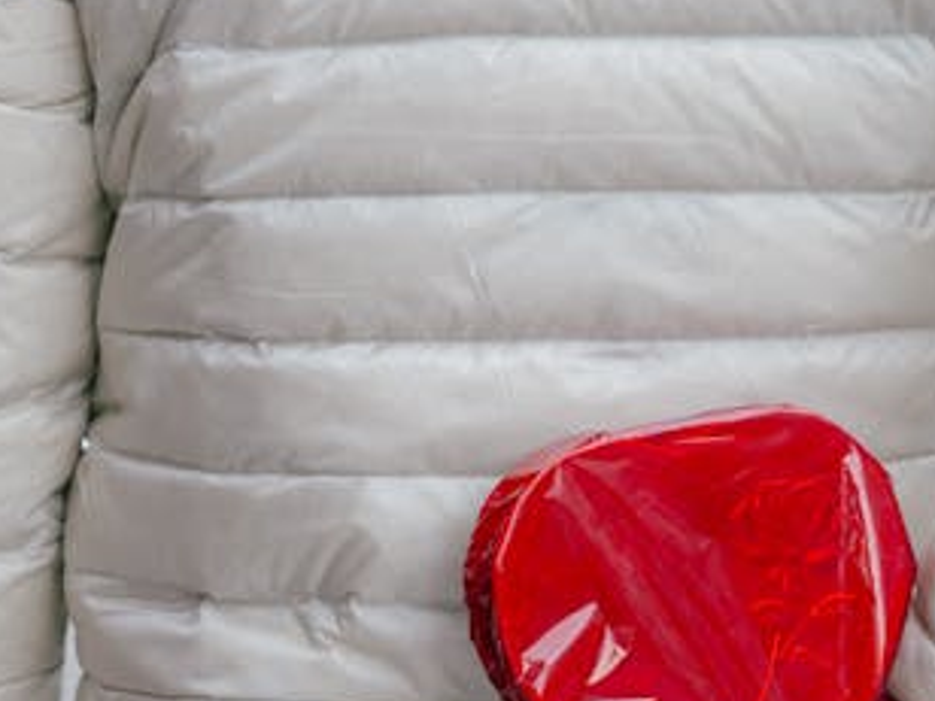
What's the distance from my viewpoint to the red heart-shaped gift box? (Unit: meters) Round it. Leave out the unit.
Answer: 1.6
